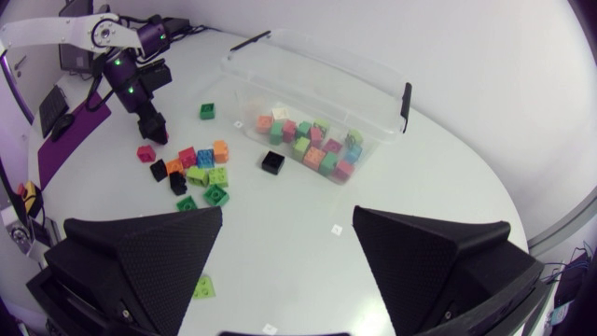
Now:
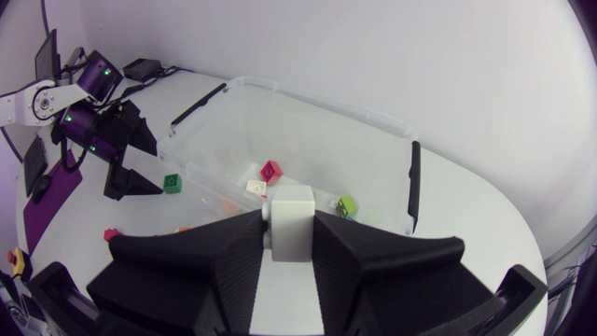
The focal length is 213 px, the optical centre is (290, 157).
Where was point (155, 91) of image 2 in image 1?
[183, 45]
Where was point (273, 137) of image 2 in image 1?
[300, 78]
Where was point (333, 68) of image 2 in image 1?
[349, 37]
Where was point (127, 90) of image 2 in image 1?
hidden
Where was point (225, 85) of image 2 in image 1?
[269, 32]
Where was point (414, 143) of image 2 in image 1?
[407, 84]
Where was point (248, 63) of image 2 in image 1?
[275, 27]
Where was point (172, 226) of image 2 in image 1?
[205, 144]
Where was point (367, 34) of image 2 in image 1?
[379, 12]
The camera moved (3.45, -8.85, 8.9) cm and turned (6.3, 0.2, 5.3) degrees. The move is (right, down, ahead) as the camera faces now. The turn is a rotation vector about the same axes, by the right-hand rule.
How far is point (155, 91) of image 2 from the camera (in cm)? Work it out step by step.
Match in image 1: (183, 45)
Lens distortion: too large to triangulate
Depth by eye ≈ 65.1 cm
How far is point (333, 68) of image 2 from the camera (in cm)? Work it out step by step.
Match in image 1: (349, 37)
Lens distortion: too large to triangulate
Depth by eye ≈ 49.2 cm
